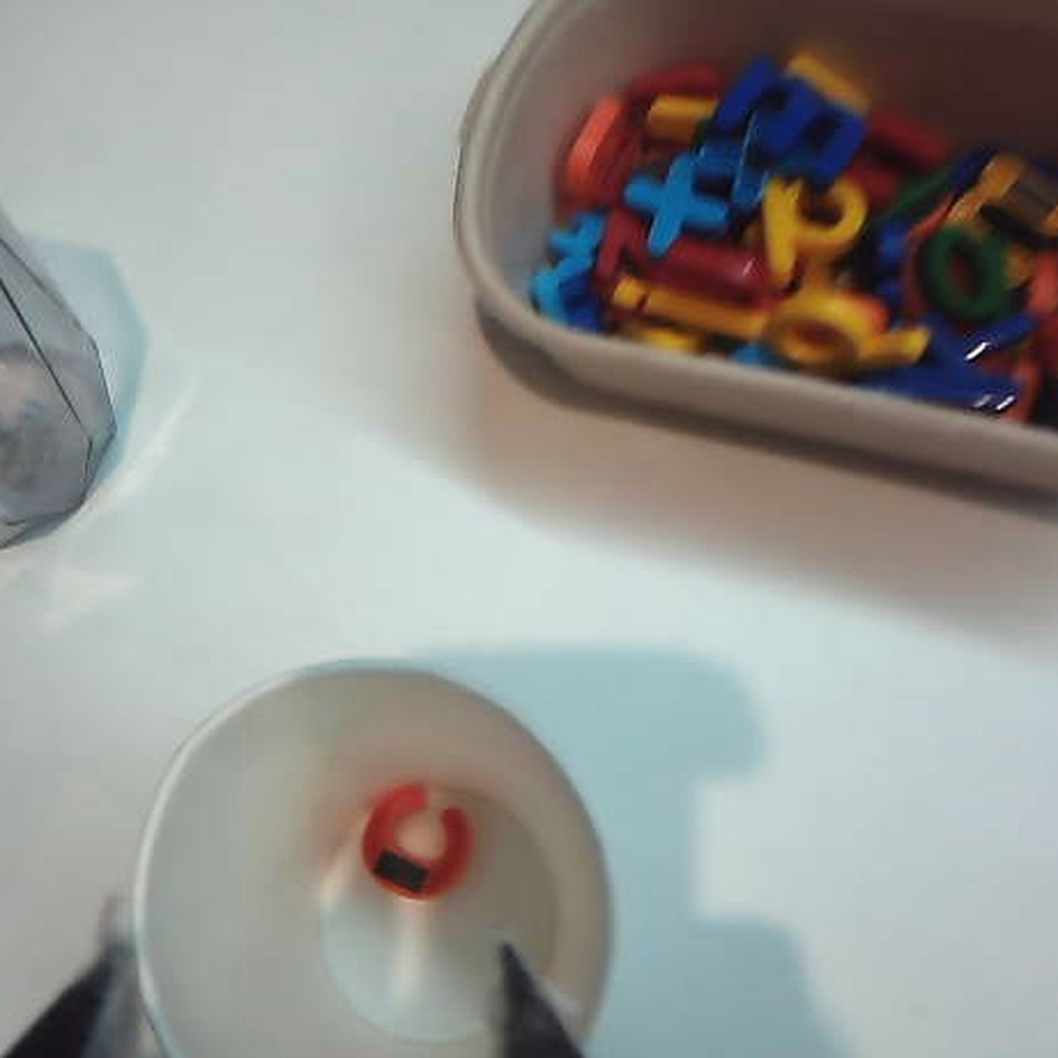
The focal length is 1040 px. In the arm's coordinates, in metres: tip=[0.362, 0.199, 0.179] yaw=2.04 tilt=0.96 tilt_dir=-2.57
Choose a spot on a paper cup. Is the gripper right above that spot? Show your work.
Paper cup: pixel (373, 909)
Where the gripper would land: (461, 980)
Error right in the picture ≈ -0.019 m
Error up in the picture ≈ 0.014 m
Picture right, in the arm's axes = (cos(yaw), sin(yaw)) = (cos(2.04), sin(2.04)) = (-0.452, 0.892)
Picture up, in the arm's axes = (-sin(yaw), cos(yaw)) = (-0.892, -0.452)
Move = error right × picture right + error up × picture up = -0.019 × (-0.452, 0.892) + 0.014 × (-0.892, -0.452) = (-0.004, -0.023) m
New position = tip + move = (0.362, 0.199) + (-0.004, -0.023) = (0.358, 0.176) m
Distance to move = √((-0.004)² + (-0.023)²) = 0.023 m
Lined up (within 0.02 m)? 0.023 ≥ 0.02, so no
